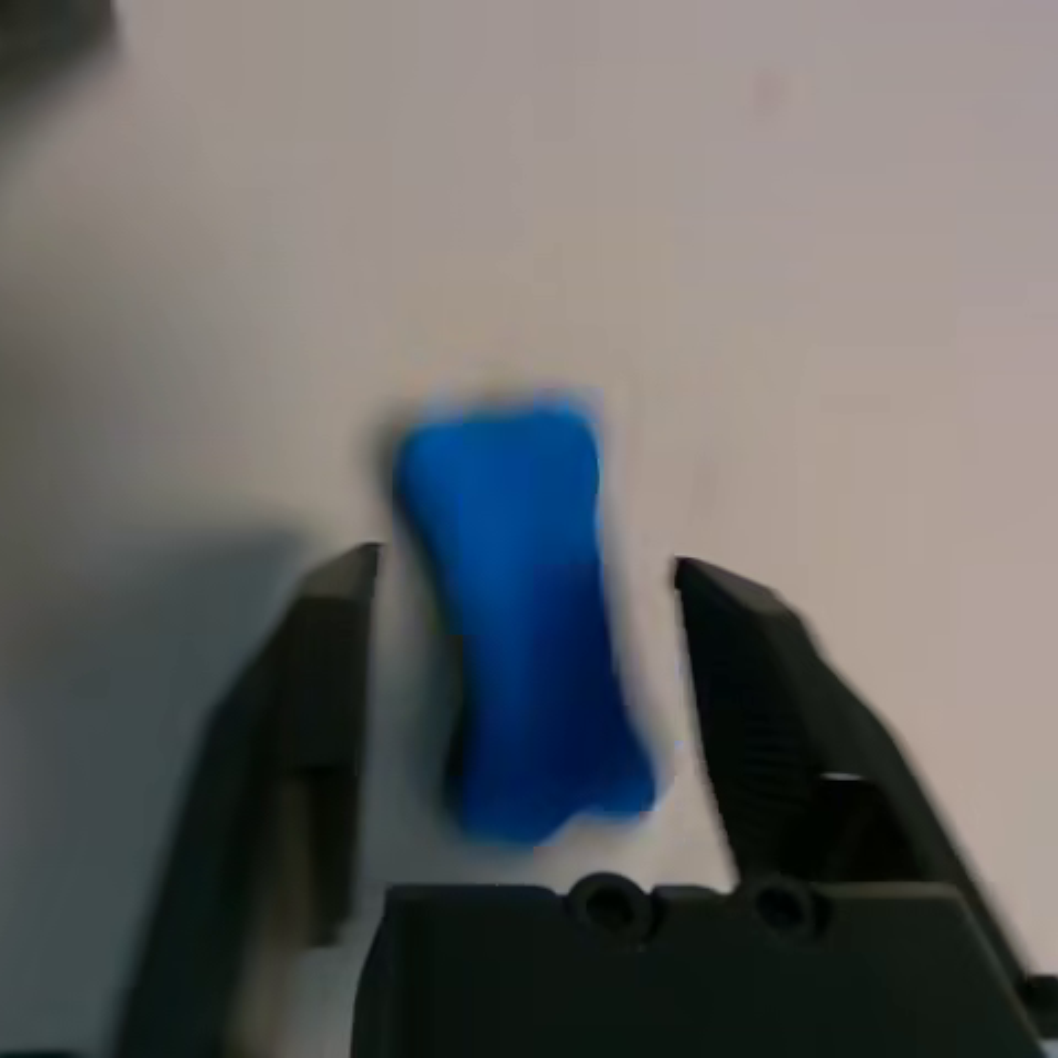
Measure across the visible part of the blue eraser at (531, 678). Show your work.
Physical span ~ 7.9 cm
Opposite edges: (486, 409), (557, 829)
Span in pixels = sqrt((557 - 486)**2 + (829 - 409)**2) = 426 px
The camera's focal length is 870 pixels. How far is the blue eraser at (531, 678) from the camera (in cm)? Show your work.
Depth = focal length * physical span / span in pixels = 870 * 7.9 / 426 = 16.1 cm
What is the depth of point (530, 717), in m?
0.159
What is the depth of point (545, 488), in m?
0.163
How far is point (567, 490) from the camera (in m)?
0.164
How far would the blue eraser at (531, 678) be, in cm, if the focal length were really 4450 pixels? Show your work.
Depth = focal length * physical span / span in pixels = 4450 * 7.9 / 426 = 82.5 cm
